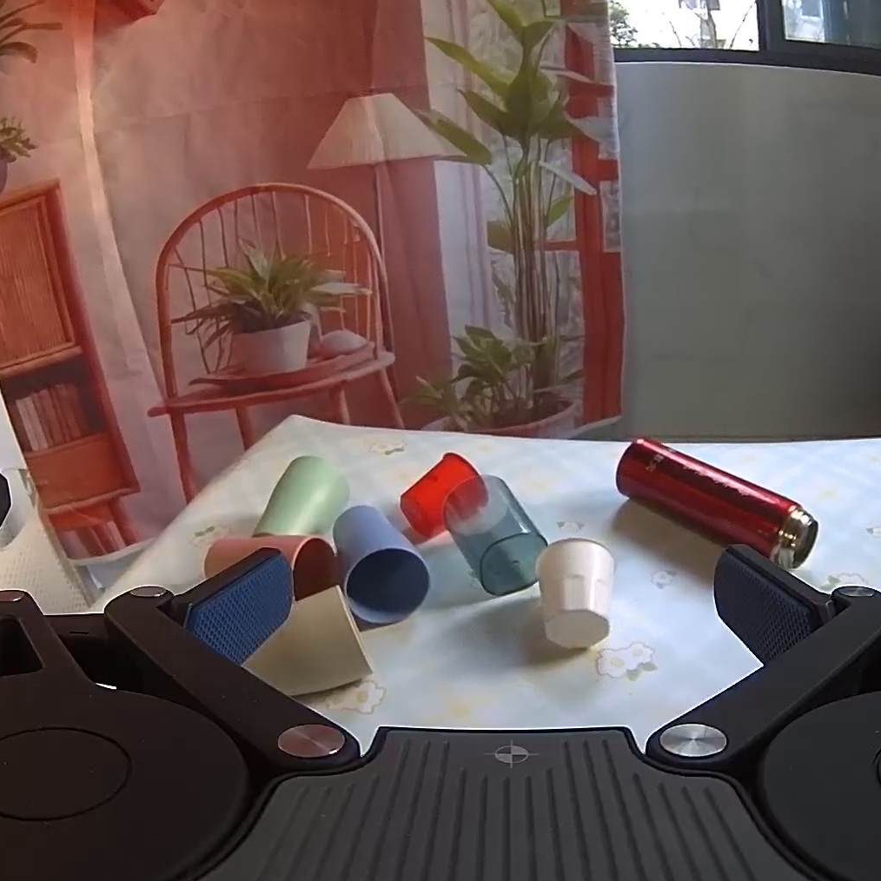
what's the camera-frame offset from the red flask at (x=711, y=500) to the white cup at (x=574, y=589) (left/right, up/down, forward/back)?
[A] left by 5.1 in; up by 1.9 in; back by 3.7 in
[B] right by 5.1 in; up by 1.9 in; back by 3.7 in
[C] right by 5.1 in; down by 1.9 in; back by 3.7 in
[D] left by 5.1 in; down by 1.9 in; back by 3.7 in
D
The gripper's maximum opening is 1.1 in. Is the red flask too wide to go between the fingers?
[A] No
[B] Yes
B
